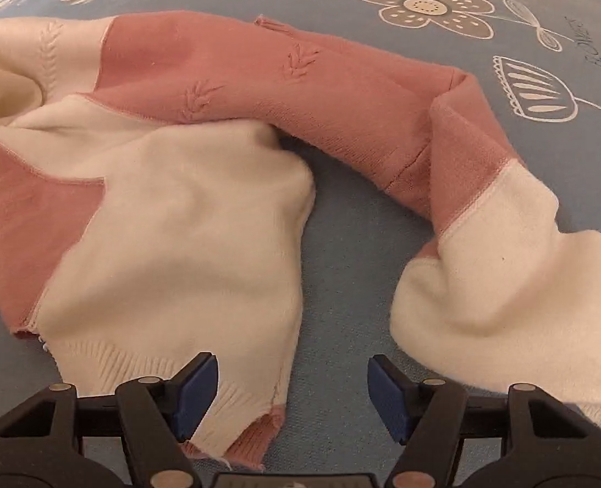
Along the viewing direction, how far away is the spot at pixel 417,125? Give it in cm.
Approximately 20.8 centimetres.
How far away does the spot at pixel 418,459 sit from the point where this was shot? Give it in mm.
Approximately 60 millimetres.
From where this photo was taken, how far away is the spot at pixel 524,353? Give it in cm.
Approximately 15.0 centimetres.
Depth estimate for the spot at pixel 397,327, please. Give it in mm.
Approximately 180 millimetres.
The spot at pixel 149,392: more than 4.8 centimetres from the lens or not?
Yes.
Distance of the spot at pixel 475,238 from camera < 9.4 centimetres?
No.
